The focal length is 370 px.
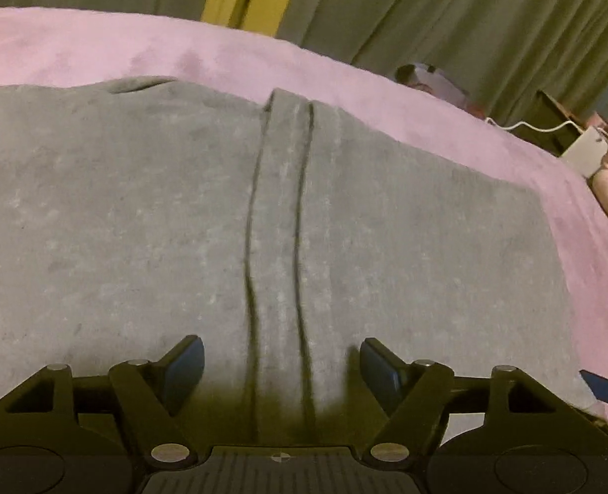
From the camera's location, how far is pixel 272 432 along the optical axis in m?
0.136

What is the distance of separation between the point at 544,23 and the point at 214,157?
1.494 meters

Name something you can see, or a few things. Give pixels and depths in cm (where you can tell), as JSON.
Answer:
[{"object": "ribbed band", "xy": [279, 235]}, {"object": "pink bed cover", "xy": [79, 51], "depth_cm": 24.2}]

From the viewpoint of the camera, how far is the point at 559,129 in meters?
1.168

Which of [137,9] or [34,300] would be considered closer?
[34,300]

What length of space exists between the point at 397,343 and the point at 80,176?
186 mm

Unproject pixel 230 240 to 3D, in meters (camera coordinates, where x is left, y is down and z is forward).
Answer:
(0.038, -0.003, 0.192)

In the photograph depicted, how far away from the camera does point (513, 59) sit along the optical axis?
115.2 centimetres

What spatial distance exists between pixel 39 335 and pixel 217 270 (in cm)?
9.3

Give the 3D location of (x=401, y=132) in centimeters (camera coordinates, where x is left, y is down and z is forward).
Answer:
(-10.1, -11.7, 36.4)

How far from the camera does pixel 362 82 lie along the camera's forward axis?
41.9cm

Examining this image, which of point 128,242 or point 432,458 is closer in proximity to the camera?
point 432,458

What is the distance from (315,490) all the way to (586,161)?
1.448 meters

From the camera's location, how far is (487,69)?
1.198 m

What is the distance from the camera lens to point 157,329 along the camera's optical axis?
6.10 inches

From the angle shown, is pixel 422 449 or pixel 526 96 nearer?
pixel 422 449

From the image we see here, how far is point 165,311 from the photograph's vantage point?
161mm

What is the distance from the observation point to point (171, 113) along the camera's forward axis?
0.696 feet
